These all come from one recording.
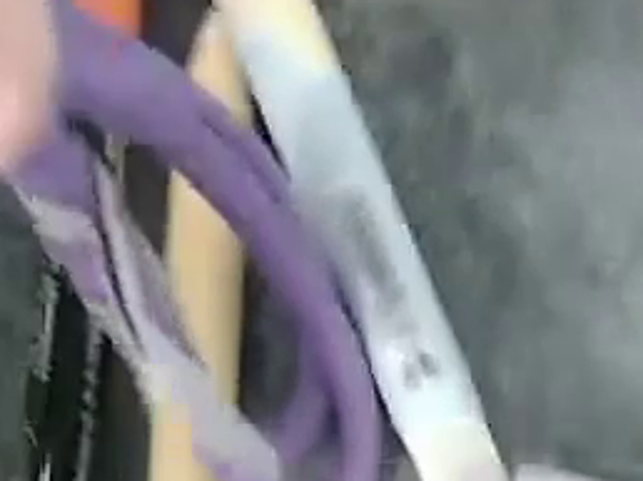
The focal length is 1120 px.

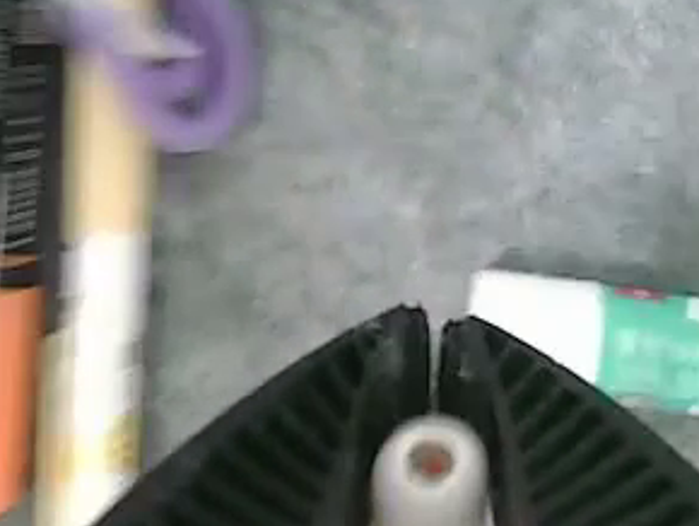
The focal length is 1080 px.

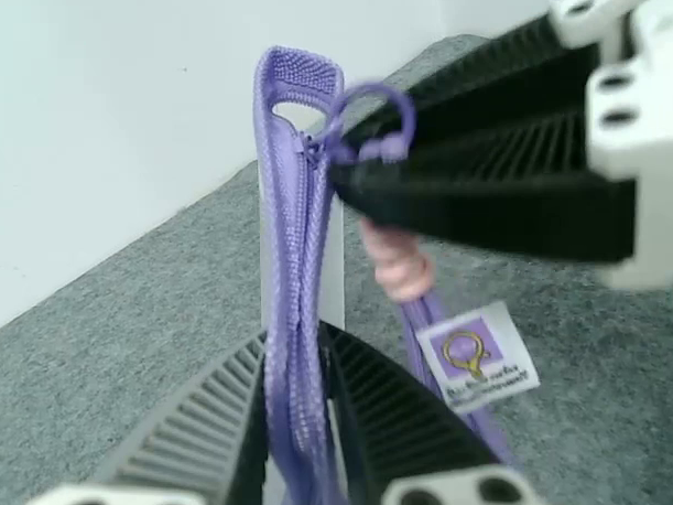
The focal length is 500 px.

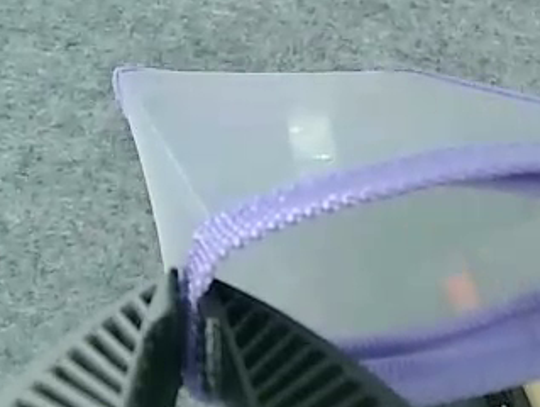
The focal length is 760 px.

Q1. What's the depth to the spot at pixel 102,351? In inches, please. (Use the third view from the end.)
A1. About 7.6in

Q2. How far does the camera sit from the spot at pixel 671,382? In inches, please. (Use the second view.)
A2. About 7.0in

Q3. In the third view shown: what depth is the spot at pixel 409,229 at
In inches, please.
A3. About 4.1in

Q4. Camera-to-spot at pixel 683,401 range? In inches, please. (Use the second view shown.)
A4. About 7.1in

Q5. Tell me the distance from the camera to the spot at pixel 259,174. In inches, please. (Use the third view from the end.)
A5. About 7.7in

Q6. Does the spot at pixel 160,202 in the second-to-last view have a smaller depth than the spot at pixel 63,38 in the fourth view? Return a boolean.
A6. False

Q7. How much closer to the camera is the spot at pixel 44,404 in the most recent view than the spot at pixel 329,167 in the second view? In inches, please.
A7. 3.7in

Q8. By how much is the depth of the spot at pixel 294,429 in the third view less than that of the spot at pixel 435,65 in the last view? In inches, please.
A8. 9.5in

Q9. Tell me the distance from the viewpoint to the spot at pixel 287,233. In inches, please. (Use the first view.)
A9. About 5.8in

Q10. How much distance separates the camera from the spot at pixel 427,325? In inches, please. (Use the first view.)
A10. About 6.0in

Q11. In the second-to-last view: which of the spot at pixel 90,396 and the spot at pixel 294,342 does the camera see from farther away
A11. The spot at pixel 90,396

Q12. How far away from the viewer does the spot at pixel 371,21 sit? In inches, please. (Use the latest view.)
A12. About 13.8in

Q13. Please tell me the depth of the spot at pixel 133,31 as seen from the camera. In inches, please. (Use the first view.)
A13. About 6.7in

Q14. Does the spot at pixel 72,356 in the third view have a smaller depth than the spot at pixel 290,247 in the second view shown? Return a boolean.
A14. False

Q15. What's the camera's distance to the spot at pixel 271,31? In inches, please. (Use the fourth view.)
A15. About 13.6in

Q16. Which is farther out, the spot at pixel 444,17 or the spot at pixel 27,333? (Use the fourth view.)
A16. The spot at pixel 444,17

